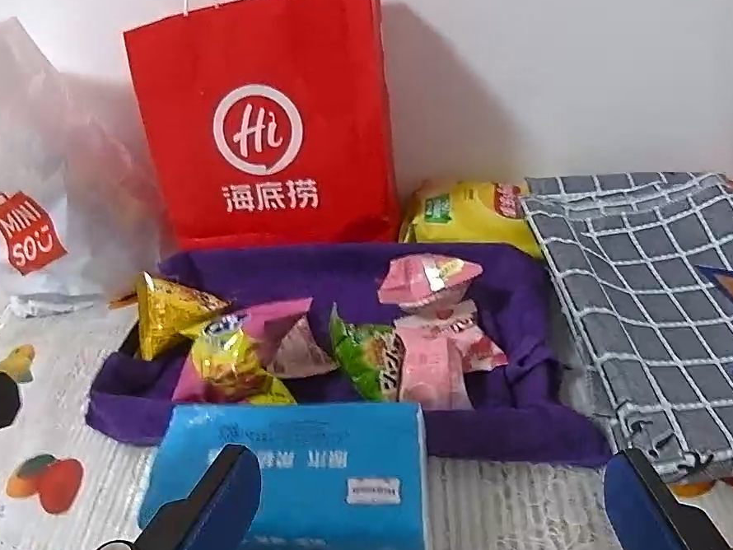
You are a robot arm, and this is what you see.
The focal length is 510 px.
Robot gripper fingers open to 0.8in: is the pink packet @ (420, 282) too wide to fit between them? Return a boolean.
True
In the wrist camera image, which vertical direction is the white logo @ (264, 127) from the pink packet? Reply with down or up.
Up
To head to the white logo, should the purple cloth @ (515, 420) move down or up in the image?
Up
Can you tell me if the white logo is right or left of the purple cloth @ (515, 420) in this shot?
Left
